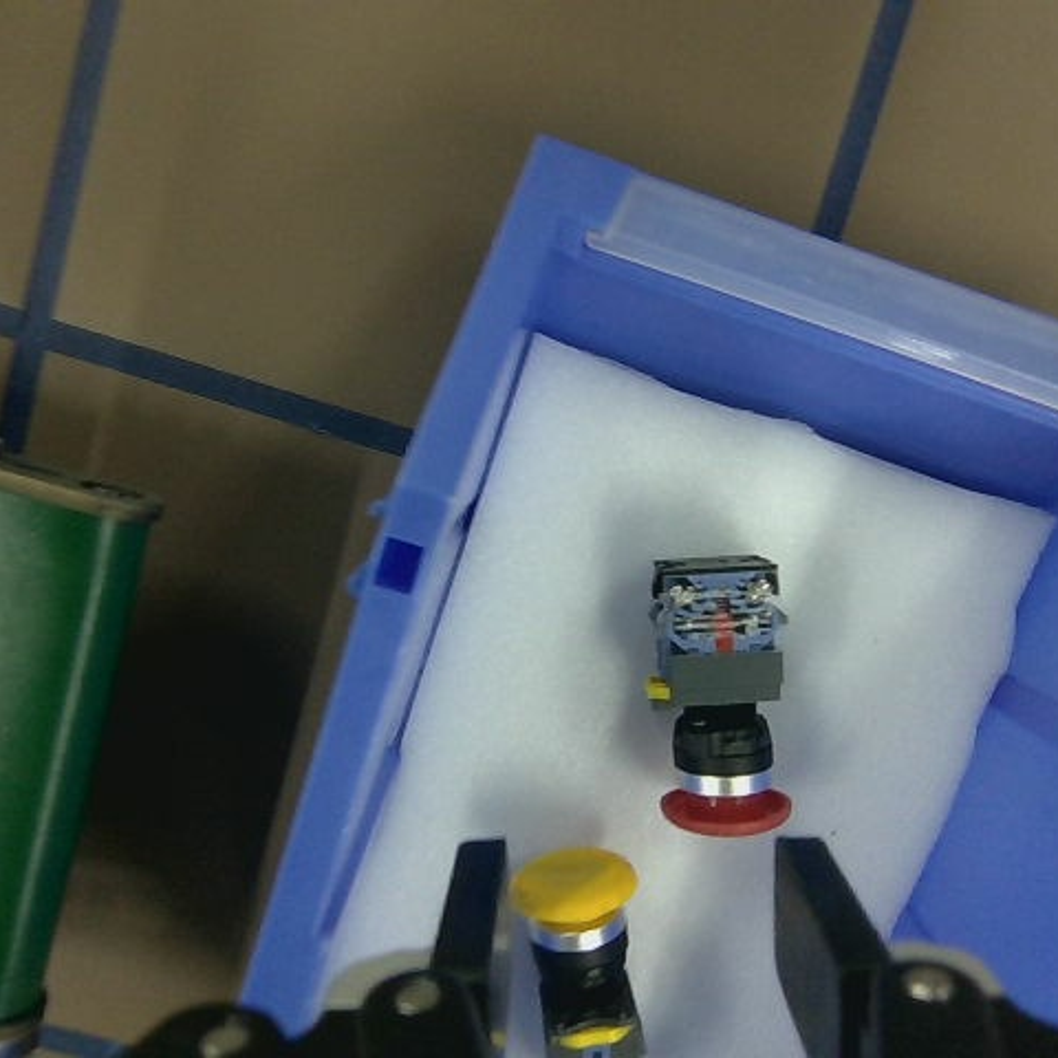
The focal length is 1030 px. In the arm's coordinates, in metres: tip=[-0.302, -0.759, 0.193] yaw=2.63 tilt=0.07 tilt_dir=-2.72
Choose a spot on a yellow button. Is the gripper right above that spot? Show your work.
Yellow button: pixel (571, 891)
Spot straight below the gripper: (582, 685)
Gap right in the picture ≈ -0.005 m
Gap up in the picture ≈ -0.056 m
Picture right, in the arm's axes = (cos(yaw), sin(yaw)) = (cos(2.63), sin(2.63)) = (-0.872, 0.490)
Picture up, in the arm's axes = (-sin(yaw), cos(yaw)) = (-0.490, -0.872)
Move = gap right × picture right + gap up × picture up = -0.005 × (-0.872, 0.490) + (-0.056) × (-0.490, -0.872) = (0.032, 0.046) m
Target = tip + move = (-0.302, -0.759) + (0.032, 0.046) = (-0.270, -0.713) m
Distance to move = √(0.032² + 0.046²) = 0.056 m
Lined up (within 0.02 m)? 0.056 ≥ 0.02, so no
